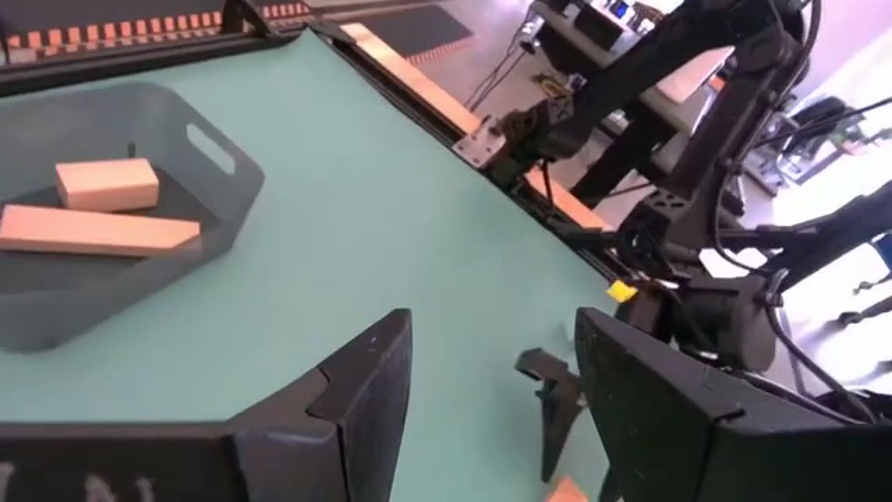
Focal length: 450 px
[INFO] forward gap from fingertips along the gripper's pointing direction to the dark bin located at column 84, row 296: 0.16 meters.
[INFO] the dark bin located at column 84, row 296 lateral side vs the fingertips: Left.
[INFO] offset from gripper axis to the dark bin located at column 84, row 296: Left by 0.24 meters; down by 0.06 meters.
